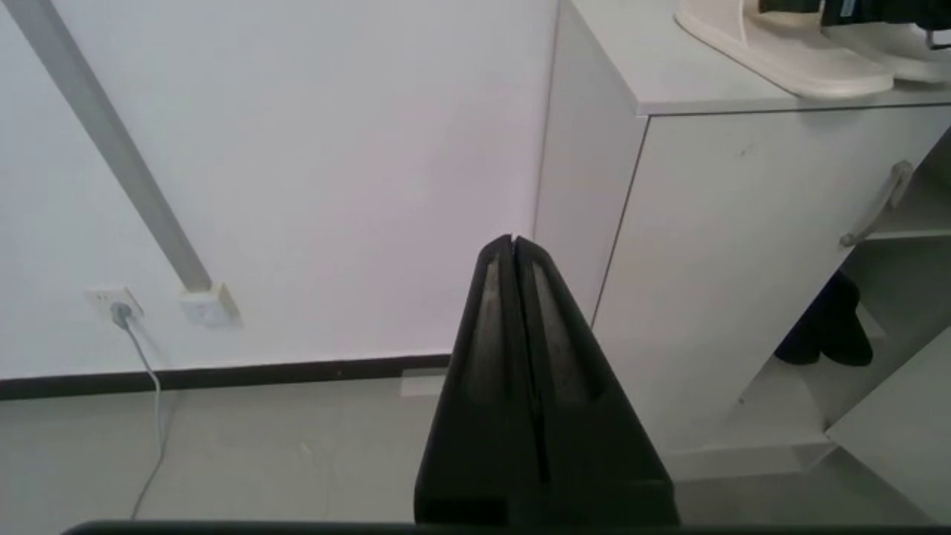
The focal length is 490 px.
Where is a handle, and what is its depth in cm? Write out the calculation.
Location: (902, 170)
Opposite edges: (851, 246), (911, 163)
Apparent span = √((911 - 851)² + (246 - 163)²) = 102 px
Real span ≈ 8.5 cm
Distance = focal length · real span / apparent span = 490 · 8.5 / 102 = 40.8 cm
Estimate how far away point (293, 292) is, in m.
0.847
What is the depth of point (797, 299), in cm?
51.7
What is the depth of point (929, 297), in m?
0.647
